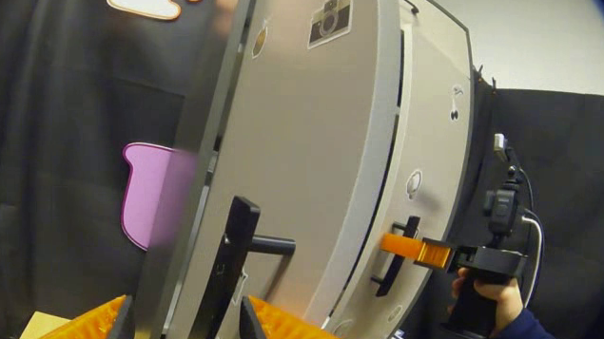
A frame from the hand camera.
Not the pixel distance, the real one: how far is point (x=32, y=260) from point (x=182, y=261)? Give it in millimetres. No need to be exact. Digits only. 438
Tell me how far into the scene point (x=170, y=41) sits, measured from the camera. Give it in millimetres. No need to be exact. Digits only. 563
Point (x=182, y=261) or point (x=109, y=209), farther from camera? point (x=109, y=209)
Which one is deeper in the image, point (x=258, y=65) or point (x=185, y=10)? point (x=185, y=10)
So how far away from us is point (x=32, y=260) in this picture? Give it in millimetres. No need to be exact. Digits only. 424
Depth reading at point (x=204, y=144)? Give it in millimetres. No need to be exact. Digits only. 319
